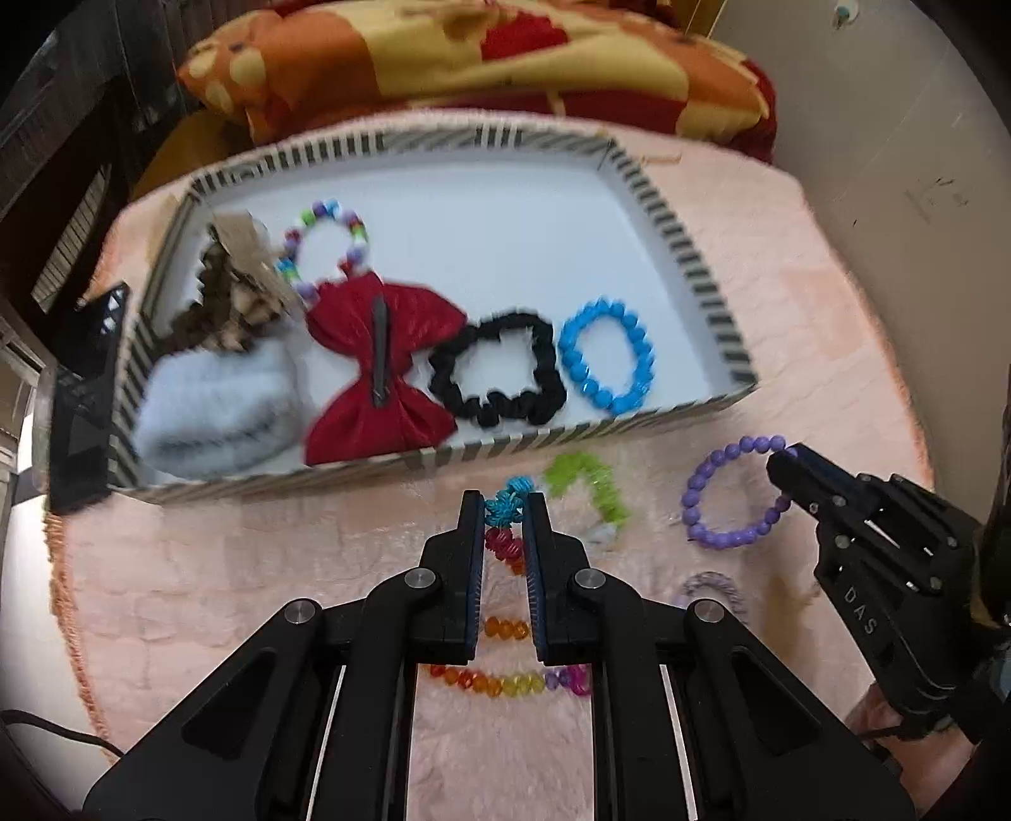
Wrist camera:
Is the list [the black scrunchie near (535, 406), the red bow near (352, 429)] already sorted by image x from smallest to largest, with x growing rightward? no
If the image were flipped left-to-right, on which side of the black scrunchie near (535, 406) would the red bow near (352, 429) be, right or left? right
